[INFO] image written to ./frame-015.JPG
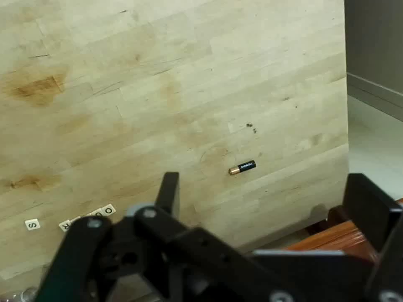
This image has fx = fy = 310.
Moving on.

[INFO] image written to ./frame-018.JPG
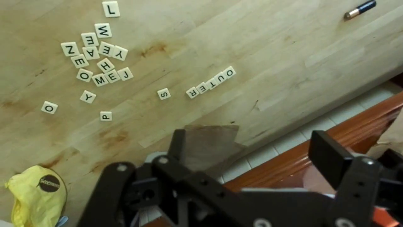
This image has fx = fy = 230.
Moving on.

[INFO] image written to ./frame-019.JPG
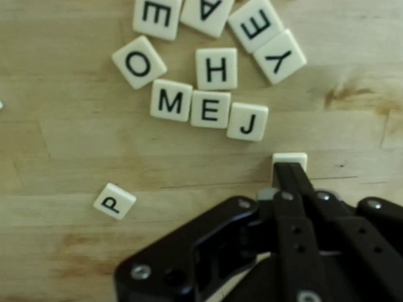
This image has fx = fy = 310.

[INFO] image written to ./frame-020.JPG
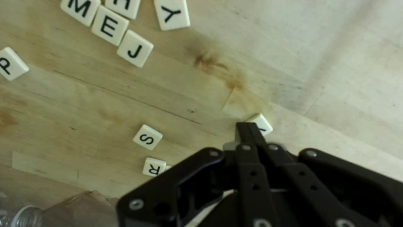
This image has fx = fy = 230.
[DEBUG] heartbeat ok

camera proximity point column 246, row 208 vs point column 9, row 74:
Point column 246, row 208
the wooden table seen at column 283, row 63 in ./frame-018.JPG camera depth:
0.438 metres
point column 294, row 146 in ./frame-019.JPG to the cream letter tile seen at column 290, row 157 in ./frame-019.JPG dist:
0.007 metres
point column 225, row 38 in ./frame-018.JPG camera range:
0.377 metres
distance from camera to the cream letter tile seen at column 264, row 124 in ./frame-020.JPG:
0.186 metres
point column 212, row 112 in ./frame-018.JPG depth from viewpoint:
0.469 metres
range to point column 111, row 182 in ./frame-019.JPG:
0.183 metres
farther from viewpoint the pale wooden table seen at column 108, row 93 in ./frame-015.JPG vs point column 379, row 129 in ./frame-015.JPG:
Point column 379, row 129 in ./frame-015.JPG
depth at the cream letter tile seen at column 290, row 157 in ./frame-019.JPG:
0.167 metres
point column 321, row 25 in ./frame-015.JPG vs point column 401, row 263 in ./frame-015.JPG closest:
Point column 401, row 263 in ./frame-015.JPG
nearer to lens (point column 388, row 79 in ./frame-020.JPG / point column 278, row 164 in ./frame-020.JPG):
Point column 278, row 164 in ./frame-020.JPG
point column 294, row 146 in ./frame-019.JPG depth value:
0.164 metres
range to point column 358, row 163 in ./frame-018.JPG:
0.114 metres
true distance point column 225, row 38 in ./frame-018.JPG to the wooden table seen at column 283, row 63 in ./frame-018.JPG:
0.135 metres
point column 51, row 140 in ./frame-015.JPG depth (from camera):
0.462 metres
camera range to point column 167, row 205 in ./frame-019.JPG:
0.189 metres
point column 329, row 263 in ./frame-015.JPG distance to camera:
0.091 metres
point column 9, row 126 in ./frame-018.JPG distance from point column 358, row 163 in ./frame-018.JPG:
0.471 metres
